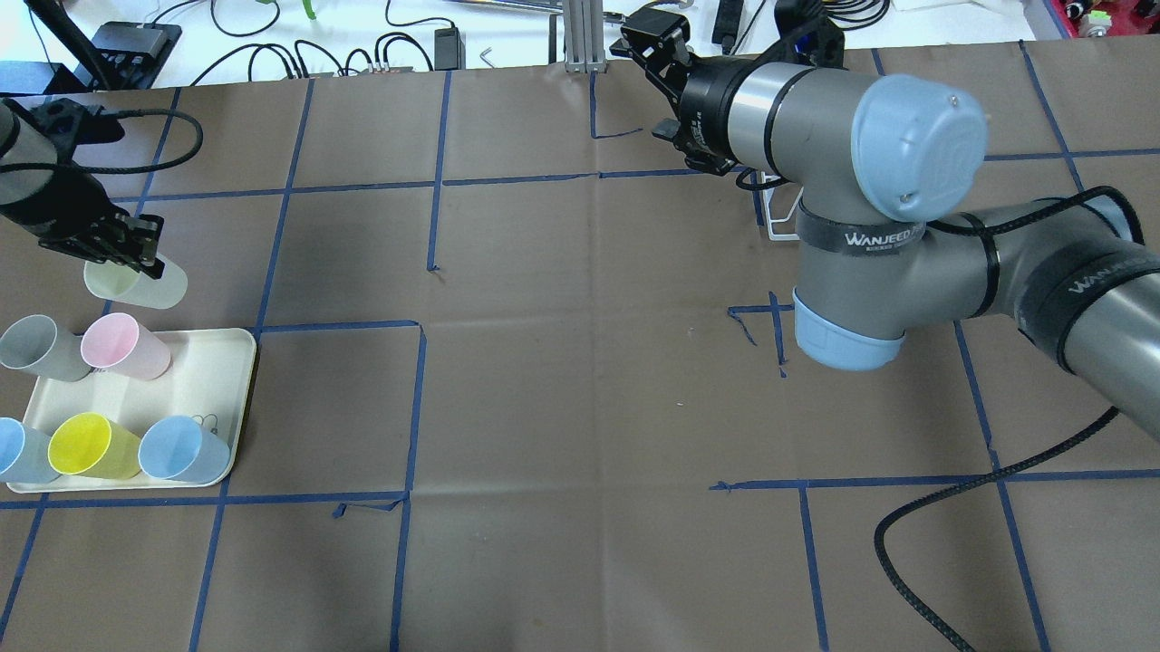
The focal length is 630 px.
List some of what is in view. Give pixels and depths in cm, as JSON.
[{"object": "grey cup", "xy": [33, 344], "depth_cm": 86.5}, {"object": "aluminium frame post", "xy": [584, 54], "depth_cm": 103.7}, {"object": "black power adapter", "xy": [449, 49], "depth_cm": 119.7}]
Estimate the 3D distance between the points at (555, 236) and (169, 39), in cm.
96.7
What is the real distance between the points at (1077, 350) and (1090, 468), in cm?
54.1
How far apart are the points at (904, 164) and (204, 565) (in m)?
0.86
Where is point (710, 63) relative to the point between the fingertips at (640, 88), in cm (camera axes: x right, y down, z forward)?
4.3, 2.7, -12.3
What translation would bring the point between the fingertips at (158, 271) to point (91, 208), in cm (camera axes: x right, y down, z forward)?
2.5, -4.8, -13.0
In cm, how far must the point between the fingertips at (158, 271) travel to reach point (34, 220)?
16.4
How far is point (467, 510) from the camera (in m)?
0.79
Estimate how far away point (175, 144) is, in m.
1.06
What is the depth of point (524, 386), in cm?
84.6
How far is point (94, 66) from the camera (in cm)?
120.6
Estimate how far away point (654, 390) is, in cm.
83.7
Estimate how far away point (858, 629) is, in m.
0.71
